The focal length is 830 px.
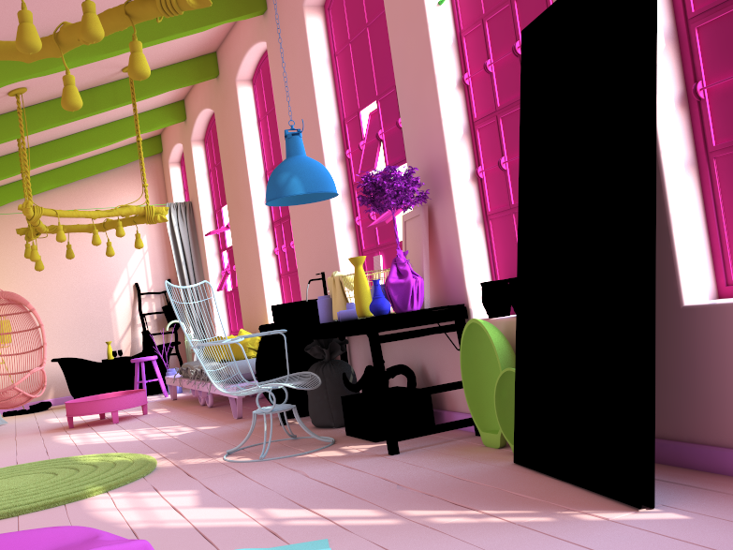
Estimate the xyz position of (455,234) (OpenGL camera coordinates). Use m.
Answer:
(0.56, 0.25, -5.24)

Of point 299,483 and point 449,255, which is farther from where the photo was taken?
point 449,255

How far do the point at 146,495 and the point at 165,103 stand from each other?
25.9 ft

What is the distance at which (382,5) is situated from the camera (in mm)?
6275

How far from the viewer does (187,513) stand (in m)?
4.04

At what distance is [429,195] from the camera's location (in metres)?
5.49

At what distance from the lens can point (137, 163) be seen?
1356 cm

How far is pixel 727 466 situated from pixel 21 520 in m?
3.51

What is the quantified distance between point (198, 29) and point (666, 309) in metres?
5.58

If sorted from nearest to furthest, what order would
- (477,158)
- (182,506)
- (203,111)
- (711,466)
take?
(711,466)
(182,506)
(477,158)
(203,111)

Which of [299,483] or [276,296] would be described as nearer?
[299,483]

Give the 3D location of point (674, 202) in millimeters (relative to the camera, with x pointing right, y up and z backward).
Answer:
(1318, 309, -3600)

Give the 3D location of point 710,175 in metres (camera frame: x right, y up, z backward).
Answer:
(1.48, 0.43, -3.63)

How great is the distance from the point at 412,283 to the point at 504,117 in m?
1.14

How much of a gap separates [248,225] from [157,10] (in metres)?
5.86

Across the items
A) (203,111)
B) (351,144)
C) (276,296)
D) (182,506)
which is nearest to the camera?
(182,506)

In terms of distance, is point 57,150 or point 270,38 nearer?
point 270,38

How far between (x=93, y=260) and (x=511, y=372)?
1016 centimetres

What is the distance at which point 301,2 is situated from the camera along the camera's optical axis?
7.17m

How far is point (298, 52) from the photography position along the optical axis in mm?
7391

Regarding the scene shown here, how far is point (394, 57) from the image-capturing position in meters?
5.72

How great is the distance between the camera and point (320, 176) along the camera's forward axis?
5728 millimetres

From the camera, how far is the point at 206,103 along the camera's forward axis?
10589 millimetres
